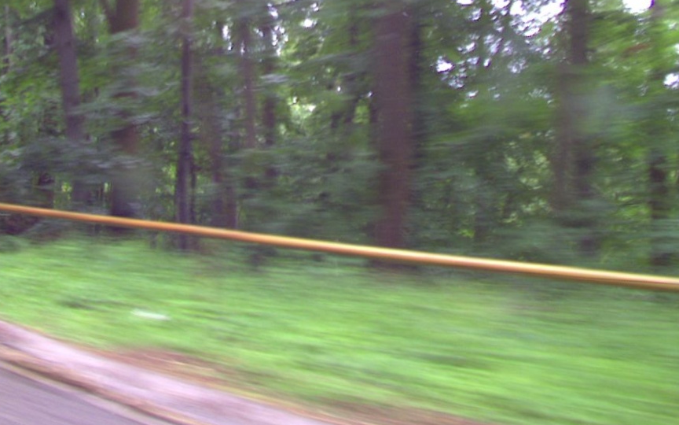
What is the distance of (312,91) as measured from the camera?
1722 cm

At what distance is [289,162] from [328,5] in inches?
219

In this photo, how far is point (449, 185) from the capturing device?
17.9 metres

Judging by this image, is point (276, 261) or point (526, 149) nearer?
point (276, 261)

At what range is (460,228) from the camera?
58.9 feet

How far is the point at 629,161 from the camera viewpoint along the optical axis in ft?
49.3

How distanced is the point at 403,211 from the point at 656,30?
716 inches

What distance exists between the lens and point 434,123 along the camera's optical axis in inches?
709

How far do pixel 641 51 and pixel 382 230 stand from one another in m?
11.8

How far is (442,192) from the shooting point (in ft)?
58.0

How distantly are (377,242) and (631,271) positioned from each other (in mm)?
4332

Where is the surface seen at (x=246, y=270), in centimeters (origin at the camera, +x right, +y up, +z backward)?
(-368, -219, -3097)

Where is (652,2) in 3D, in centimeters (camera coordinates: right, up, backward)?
(1115, 741, -2980)

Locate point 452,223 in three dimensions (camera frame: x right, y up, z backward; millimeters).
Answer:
(2380, -186, -17625)

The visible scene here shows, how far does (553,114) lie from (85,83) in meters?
16.2

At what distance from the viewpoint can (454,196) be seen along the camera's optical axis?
1805 centimetres

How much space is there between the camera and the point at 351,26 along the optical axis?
877 inches

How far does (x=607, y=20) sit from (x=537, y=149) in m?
4.81

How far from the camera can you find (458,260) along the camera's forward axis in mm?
16741
